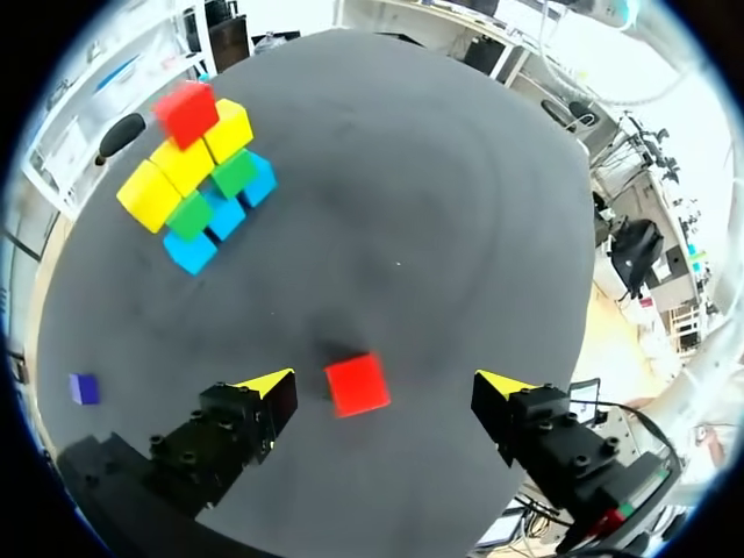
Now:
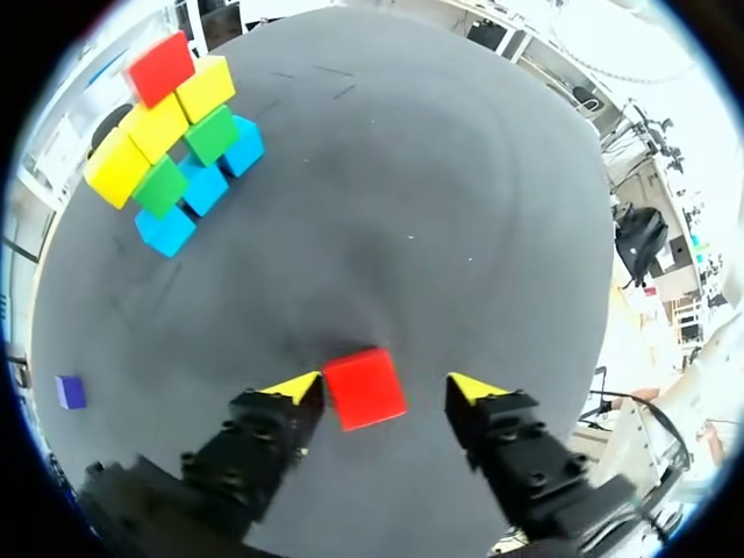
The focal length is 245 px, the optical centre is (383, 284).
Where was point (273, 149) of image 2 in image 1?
[284, 182]
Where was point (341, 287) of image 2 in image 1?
[341, 303]
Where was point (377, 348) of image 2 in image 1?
[369, 353]
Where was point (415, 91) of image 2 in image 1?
[409, 123]
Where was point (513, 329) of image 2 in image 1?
[490, 339]
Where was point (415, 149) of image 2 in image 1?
[407, 182]
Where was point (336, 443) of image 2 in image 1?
[334, 432]
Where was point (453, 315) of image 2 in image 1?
[435, 327]
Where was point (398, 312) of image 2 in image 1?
[387, 323]
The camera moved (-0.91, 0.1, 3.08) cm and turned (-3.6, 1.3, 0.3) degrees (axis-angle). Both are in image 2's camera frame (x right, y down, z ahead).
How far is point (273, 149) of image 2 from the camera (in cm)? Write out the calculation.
Same point in image 1: (284, 182)
Lens distortion: too large to triangulate
Estimated depth ≈ 15.2 cm
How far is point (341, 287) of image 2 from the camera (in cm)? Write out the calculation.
Same point in image 1: (341, 303)
Lens distortion: small
Without the rotation = (341, 303) rotated by (3.6, -1.3, -0.3) degrees = (335, 288)
Shift in x = 335 - 341 = -6 px, too small to triangulate
Estimated depth ≈ 13.7 cm
